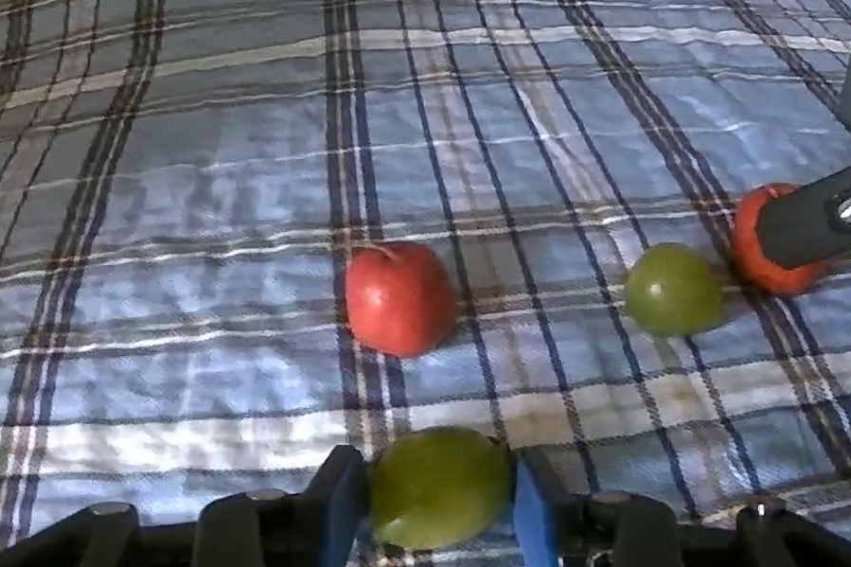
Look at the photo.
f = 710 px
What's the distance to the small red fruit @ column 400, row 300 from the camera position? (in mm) 184mm
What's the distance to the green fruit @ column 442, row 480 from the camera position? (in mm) 146mm
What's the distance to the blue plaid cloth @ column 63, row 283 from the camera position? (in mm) 222mm
